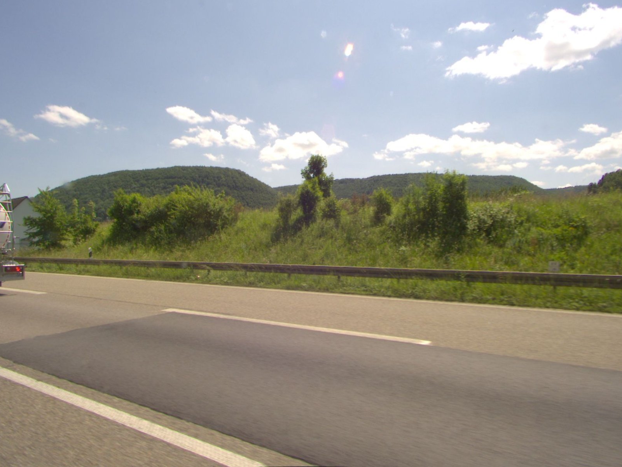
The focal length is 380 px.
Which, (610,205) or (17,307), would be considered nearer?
(17,307)

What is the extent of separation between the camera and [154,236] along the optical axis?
25.3 meters

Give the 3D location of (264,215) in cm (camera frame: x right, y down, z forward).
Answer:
(-292, -104, 2356)

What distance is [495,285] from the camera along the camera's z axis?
10.1 m

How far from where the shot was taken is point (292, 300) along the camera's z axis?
1043 cm

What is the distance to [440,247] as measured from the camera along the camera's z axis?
14.7 m

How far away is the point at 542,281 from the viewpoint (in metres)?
9.64

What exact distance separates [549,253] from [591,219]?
2594 mm

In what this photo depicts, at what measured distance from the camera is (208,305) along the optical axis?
9.42 m

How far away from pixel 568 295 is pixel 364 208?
9578 mm

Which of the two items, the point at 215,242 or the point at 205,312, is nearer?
the point at 205,312

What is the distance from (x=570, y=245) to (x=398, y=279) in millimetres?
6220

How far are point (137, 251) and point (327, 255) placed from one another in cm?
1314

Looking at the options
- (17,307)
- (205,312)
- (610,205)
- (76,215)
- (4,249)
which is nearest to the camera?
(205,312)

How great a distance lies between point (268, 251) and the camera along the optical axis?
18.3 meters

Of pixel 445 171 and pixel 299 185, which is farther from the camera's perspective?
pixel 299 185

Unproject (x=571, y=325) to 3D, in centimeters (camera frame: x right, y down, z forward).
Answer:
(492, 168, 729)

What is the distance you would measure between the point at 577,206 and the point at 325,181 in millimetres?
17428

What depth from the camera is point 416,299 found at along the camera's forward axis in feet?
34.9

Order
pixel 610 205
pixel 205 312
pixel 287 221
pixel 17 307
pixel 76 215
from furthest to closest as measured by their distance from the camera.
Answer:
pixel 76 215
pixel 287 221
pixel 610 205
pixel 17 307
pixel 205 312

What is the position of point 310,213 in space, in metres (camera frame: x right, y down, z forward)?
(-0.02, -1.05, 20.49)

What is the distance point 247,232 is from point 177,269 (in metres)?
5.31

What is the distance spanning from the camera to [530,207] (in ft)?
49.9
